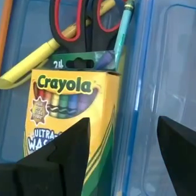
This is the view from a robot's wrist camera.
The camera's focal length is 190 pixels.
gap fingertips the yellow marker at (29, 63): 4 inches
